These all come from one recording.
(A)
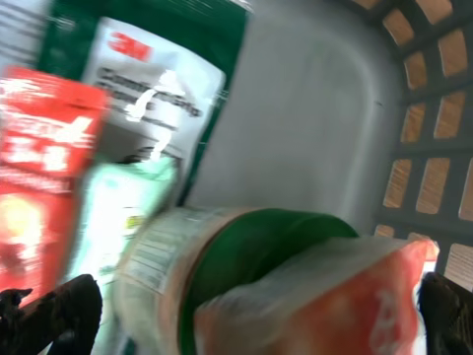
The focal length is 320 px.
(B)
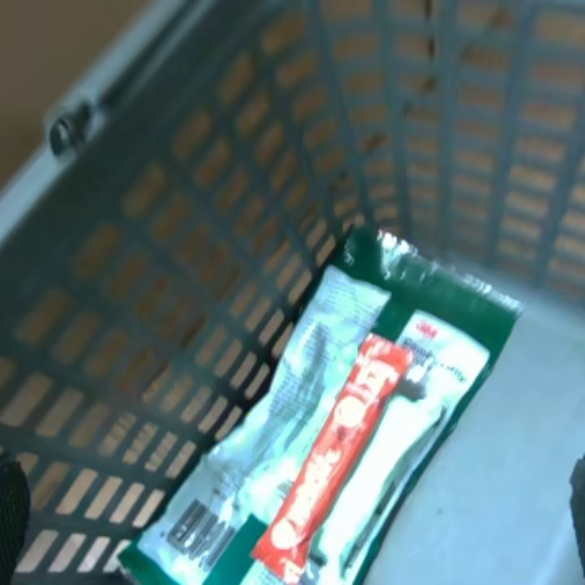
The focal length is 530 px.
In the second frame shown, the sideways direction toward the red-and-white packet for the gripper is right.
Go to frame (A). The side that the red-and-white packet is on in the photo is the left.
